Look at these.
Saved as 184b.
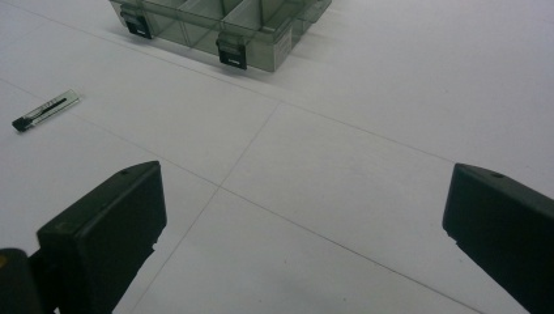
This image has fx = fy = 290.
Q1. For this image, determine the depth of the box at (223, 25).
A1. About 241 mm

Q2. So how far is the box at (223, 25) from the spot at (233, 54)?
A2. About 25 mm

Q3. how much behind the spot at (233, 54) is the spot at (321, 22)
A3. About 55 mm

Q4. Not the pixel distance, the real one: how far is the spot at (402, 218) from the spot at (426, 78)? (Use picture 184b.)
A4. About 141 mm

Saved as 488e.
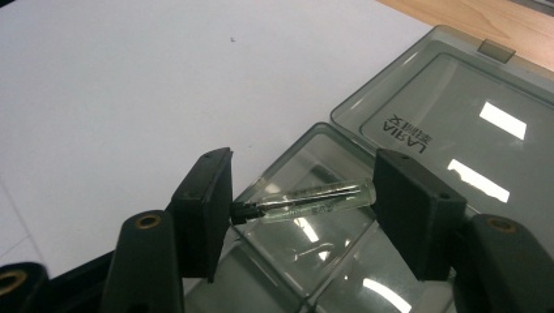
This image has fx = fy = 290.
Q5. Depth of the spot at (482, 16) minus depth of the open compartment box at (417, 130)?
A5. About 68 mm

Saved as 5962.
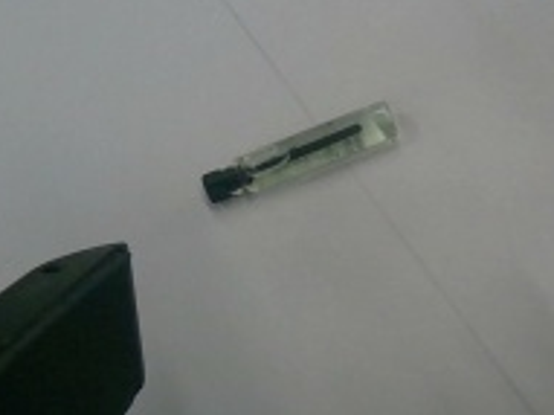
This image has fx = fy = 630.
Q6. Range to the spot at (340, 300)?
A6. About 154 mm

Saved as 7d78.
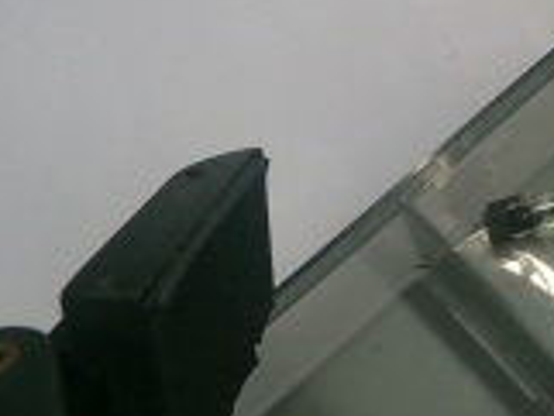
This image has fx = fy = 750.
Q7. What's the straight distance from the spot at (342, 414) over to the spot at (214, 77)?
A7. About 96 mm

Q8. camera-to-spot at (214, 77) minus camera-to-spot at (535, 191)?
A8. About 42 mm

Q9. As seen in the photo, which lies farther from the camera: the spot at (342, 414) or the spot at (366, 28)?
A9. The spot at (366, 28)

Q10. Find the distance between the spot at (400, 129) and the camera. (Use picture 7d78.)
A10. About 185 mm

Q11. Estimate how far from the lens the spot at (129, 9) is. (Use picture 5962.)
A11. About 213 mm

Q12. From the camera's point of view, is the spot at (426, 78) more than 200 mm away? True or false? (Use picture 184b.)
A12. True

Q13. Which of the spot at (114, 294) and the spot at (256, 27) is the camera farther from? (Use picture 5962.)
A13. The spot at (256, 27)

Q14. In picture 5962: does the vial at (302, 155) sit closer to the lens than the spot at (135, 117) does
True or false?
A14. True

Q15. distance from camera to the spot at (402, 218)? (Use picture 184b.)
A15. About 185 mm

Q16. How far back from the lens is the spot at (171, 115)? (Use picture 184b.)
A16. About 242 mm

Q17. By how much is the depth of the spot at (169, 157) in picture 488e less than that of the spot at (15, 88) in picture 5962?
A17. 30 mm

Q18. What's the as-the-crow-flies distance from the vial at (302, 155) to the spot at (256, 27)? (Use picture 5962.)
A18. About 52 mm

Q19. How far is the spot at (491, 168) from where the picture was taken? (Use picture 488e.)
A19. About 157 mm

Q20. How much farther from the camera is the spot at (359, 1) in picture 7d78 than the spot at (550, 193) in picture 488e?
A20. 55 mm

